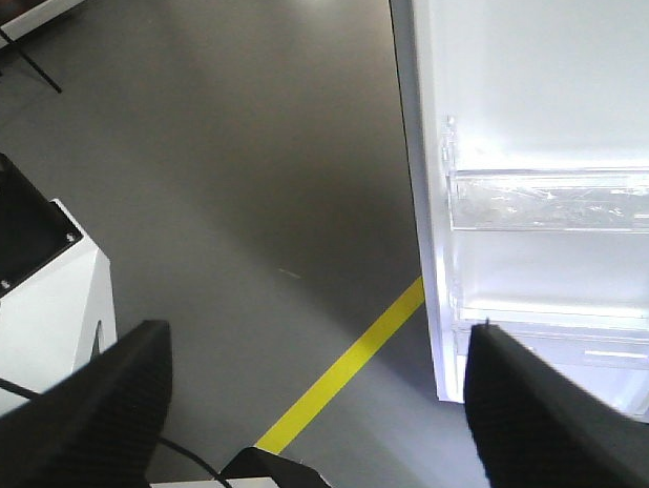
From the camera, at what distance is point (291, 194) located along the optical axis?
157.9 centimetres

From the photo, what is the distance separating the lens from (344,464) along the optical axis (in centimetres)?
105.4

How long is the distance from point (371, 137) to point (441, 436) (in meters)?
0.970

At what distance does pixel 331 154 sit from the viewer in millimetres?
1663

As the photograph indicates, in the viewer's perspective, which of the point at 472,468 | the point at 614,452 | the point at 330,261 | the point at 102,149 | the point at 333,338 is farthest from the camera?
the point at 102,149

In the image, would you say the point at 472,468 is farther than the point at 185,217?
No

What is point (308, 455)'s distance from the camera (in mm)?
1079

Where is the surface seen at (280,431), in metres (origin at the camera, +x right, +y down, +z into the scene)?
(-0.092, 0.398, 1.119)

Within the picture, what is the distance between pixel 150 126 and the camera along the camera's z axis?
6.498 ft

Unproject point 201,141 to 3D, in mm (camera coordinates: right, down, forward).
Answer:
(-441, -367, 1850)

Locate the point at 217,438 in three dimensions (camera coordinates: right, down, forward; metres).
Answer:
(-0.230, 0.418, 1.141)

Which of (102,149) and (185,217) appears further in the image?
(102,149)

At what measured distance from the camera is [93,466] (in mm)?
82

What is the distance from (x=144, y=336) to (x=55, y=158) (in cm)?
213.7

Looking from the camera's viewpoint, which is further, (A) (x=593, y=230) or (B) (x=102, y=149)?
(B) (x=102, y=149)

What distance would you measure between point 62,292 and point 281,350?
2.638ft

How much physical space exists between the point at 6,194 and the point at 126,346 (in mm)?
408

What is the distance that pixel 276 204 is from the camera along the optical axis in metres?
1.565

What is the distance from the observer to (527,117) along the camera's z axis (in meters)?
0.472

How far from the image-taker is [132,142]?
1.930m

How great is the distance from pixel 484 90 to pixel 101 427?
1.457 ft

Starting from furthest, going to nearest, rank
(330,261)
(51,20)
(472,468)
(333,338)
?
1. (51,20)
2. (330,261)
3. (333,338)
4. (472,468)

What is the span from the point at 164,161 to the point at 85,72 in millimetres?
954
